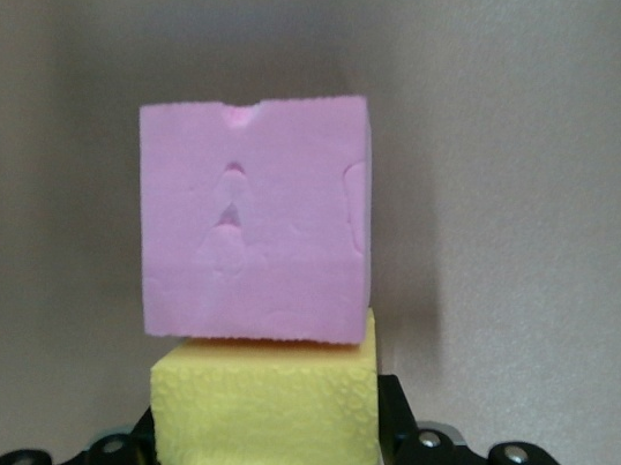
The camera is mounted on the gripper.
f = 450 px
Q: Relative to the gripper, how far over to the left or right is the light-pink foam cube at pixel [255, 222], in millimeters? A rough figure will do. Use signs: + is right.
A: -4
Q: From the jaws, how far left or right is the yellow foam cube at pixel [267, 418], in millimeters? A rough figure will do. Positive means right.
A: -1
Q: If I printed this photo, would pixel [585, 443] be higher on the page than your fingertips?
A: no
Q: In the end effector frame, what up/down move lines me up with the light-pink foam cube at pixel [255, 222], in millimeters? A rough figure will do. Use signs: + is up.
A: 67
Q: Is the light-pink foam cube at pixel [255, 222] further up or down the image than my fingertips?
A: up
